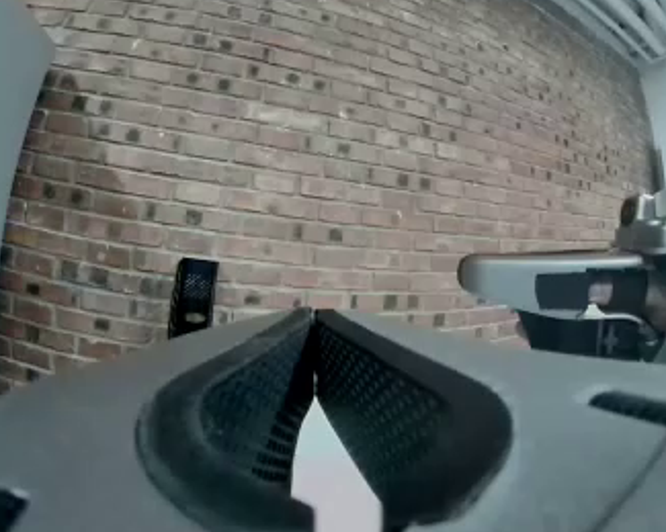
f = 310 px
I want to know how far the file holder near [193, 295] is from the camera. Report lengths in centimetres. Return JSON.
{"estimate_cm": 70.8}

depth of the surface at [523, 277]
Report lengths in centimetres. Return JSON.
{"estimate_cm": 14.8}

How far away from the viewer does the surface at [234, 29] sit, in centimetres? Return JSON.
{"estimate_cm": 63.8}

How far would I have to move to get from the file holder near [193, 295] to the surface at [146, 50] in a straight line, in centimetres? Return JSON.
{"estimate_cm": 64.1}

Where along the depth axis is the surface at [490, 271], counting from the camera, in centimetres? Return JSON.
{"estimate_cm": 15.7}

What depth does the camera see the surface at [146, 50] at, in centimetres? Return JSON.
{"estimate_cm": 57.0}

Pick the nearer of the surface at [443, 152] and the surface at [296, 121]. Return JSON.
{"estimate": "surface at [296, 121]"}

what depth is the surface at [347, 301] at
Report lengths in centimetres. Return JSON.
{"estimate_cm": 85.9}

